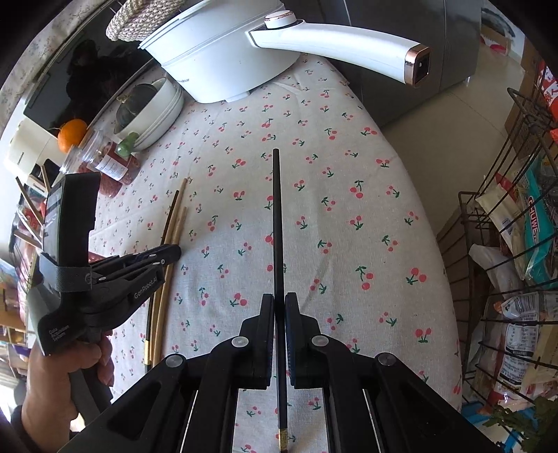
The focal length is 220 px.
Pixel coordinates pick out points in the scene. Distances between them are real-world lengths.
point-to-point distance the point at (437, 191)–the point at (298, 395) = 21.4 inches
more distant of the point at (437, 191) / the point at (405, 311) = the point at (437, 191)
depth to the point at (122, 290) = 4.2 inches
